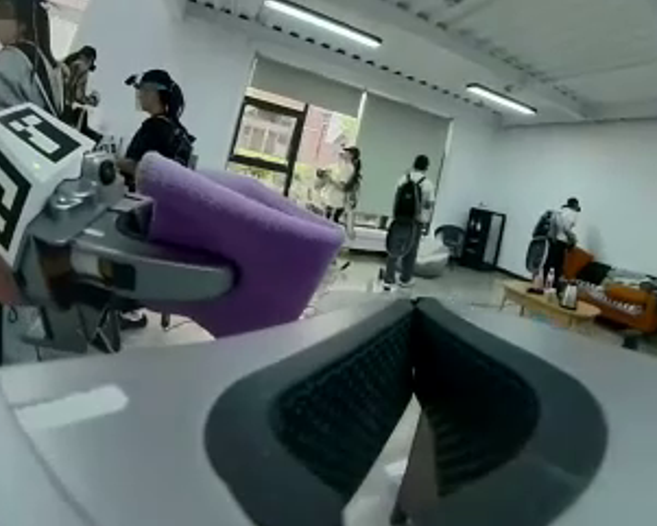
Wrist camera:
> Depth to the spot at pixel 559,317, please. Roughly is fine.
8 feet
> How far back from the lens is the spot at pixel 374,245? Roughly is fine.
17 feet
> Need depth of the spot at pixel 328,7 from the camera. Roughly is fine.
9 feet
> Need depth of the spot at pixel 520,1 from the camera. Roughly is fine.
6 feet
> Quick check: how far is the spot at pixel 328,7 from the spot at pixel 306,142? Roughly is fine.
7 feet
> Guess how far the spot at pixel 278,103 is from the lens. Roughly is fine.
15 feet
